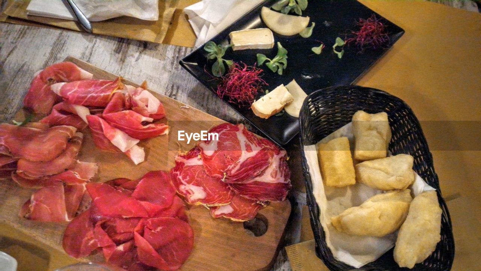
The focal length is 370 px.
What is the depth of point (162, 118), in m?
0.588
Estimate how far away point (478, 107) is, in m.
0.626
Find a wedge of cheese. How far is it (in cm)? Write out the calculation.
Location: (252, 39)
Edges: (230, 40), (273, 38)
Size in the image = √((273 - 230)² + (40 - 38)²) = 43 px
Physical size ≈ 7.4 cm
Distance = focal length · physical size / size in the image = 370 · 7.4 / 43 = 63.7 cm
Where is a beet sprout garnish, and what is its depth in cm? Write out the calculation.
Location: (241, 85)
Edges: (219, 96), (261, 72)
Size in the image = √((261 - 219)² + (96 - 72)²) = 48 px
Physical size ≈ 8.1 cm
Distance = focal length · physical size / size in the image = 370 · 8.1 / 48 = 62.4 cm
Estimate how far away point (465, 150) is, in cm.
59.6
